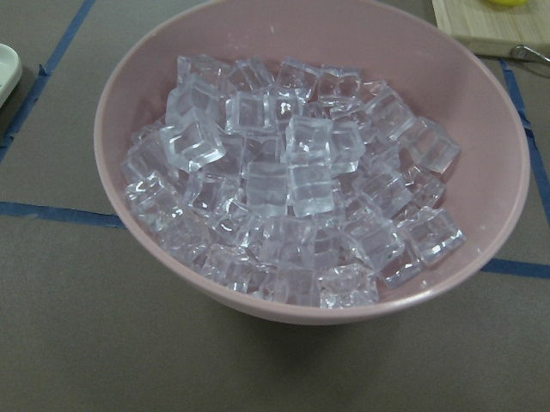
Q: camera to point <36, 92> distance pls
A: approx. 318 millimetres
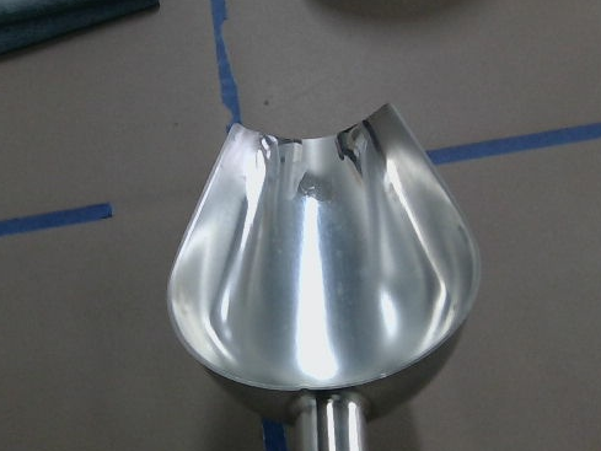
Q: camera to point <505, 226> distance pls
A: approx. 296 millimetres
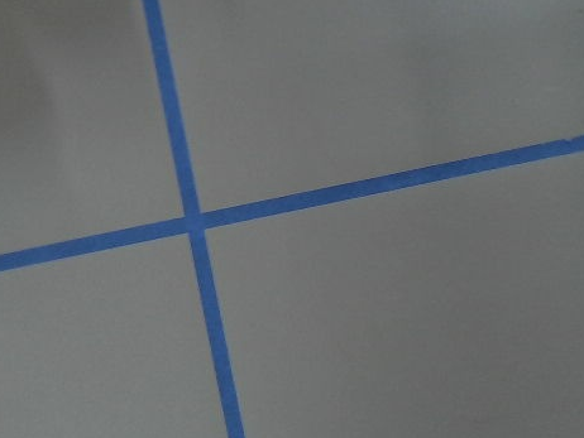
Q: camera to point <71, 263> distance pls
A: approx. 344 millimetres
